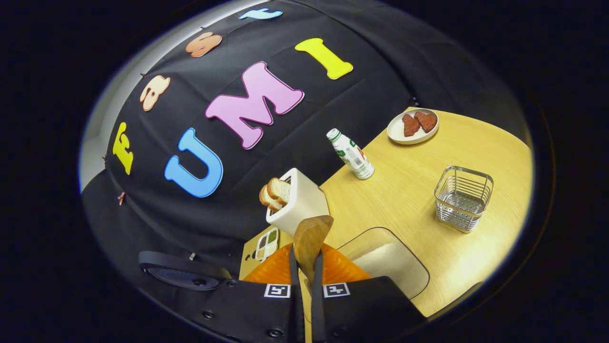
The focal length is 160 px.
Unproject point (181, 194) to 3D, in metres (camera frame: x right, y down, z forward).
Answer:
(-0.667, 0.112, 0.592)

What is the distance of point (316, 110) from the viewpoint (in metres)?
0.60

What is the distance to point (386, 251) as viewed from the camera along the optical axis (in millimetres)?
239

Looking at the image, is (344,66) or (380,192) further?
(344,66)

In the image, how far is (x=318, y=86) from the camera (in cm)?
56.1

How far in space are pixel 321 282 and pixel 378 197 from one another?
0.36 metres

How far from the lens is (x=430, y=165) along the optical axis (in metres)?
0.30

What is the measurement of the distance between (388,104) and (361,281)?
2.786ft

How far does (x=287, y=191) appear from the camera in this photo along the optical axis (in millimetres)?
417

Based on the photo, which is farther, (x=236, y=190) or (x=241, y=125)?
(x=236, y=190)

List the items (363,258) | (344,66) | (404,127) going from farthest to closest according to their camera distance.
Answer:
(344,66) > (404,127) > (363,258)

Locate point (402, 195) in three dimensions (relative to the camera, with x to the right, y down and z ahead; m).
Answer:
(0.236, 0.055, 0.323)

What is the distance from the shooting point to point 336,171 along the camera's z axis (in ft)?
2.37

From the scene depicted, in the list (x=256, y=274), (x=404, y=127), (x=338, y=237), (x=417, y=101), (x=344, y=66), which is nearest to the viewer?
(x=256, y=274)

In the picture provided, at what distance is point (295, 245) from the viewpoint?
10.9 centimetres

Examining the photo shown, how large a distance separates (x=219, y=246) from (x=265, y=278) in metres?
0.93

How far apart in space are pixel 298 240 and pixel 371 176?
1.345ft

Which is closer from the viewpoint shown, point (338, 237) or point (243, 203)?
point (338, 237)

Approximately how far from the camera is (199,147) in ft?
1.82

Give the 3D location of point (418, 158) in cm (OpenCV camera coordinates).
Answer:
(31.6, -5.5, 34.7)

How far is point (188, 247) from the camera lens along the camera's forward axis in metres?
0.65

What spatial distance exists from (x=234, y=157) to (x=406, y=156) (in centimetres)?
65.9

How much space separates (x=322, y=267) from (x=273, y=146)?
1.969 feet
